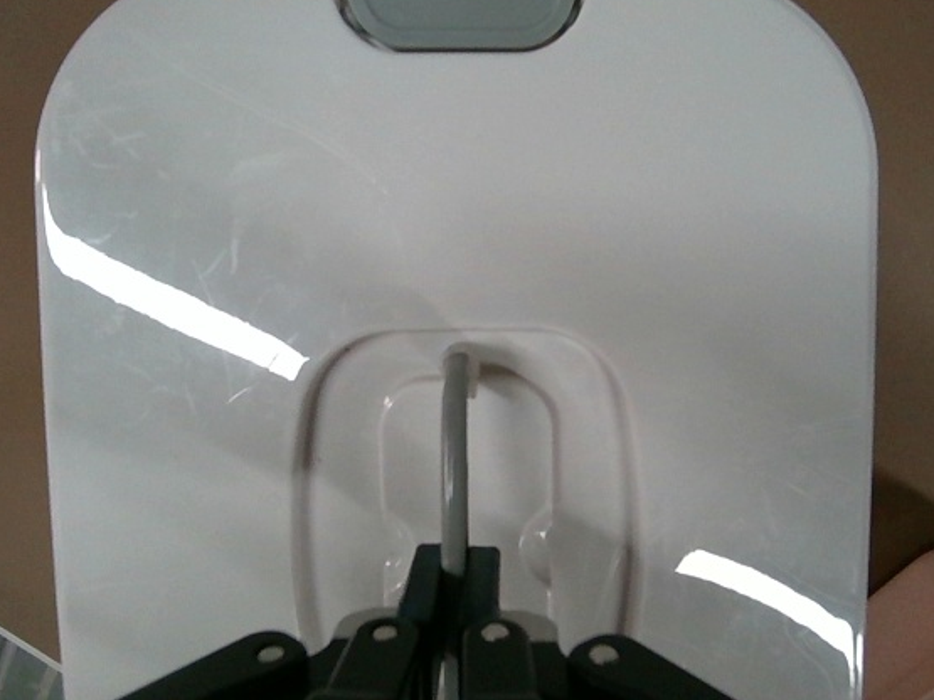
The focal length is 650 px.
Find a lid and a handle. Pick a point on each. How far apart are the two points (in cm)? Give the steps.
Lid: pixel (290, 251), depth ≈ 17.2 cm
Handle: pixel (453, 451), depth ≈ 16.0 cm
Gap across the image ≈ 6.7 cm
Depth gap = 17.2 - 16.0 = 1.2 cm
Straight-line distance = √(gap across the image² + depth gap²) = √(6.7² + 1.2²) = 6.8 cm
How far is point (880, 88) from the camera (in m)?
0.410
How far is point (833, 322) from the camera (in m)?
0.173
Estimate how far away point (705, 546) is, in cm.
17.8
